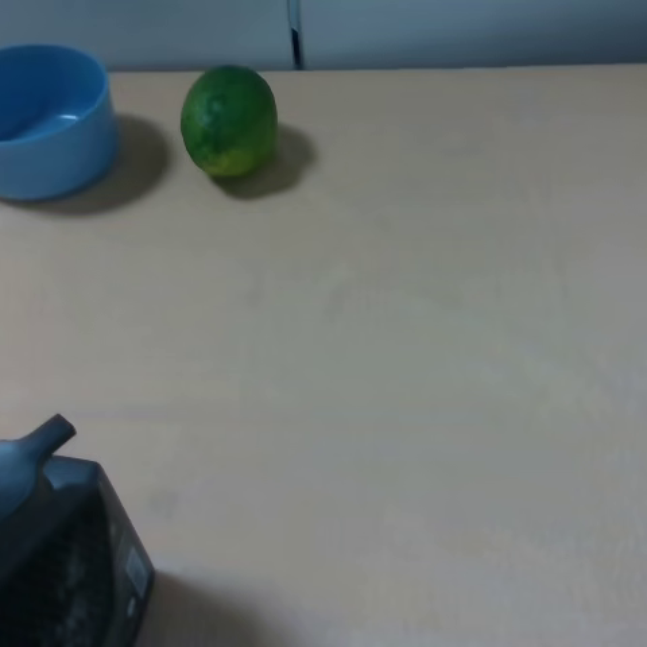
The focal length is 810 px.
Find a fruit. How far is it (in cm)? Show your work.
Position in the image: (229, 124)
Edges: (229, 66), (229, 175)
Apparent size = 175 − 66 = 109 px
Physical size ≈ 7.3 cm
Distance = focal length × physical size ÷ apparent size = 810 × 7.3 ÷ 109 = 54.2 cm
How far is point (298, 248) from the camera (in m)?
0.523
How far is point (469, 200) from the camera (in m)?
0.551
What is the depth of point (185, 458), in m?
0.424
